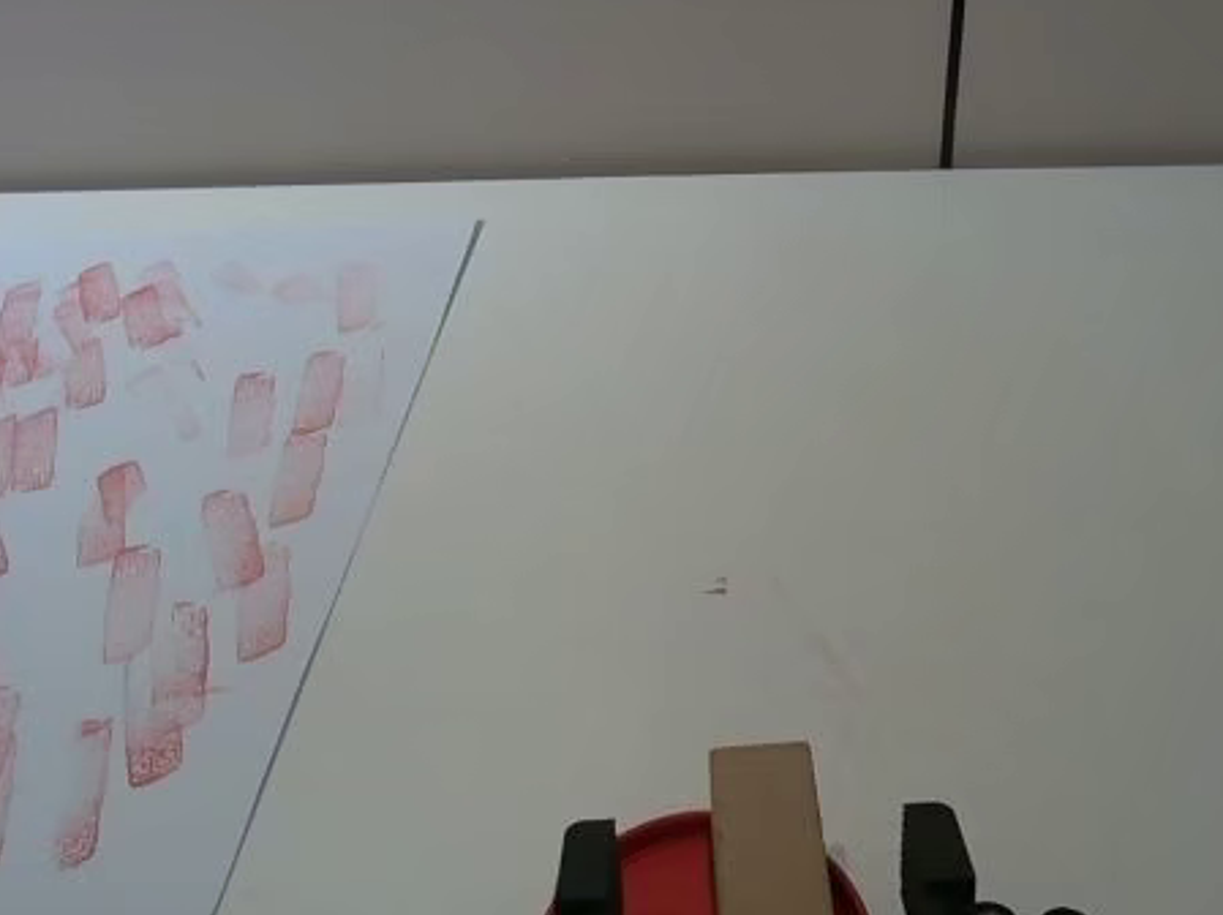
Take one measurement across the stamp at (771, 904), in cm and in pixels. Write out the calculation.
Physical size ≈ 1.7 cm
Endpoints: (716, 908), (830, 900)
Apparent size = √((830 − 716)² + (908 − 900)²) = 114 px
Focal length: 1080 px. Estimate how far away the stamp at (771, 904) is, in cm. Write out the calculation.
Depth = focal length × physical size ÷ apparent size = 1080 × 1.7 ÷ 114 = 16.1 cm
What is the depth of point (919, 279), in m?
0.36
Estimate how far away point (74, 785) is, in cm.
24.3
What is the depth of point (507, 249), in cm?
38.5
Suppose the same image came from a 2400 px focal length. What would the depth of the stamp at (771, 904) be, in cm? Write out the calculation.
Depth = focal length × physical size ÷ apparent size = 2400 × 1.7 ÷ 114 = 35.8 cm
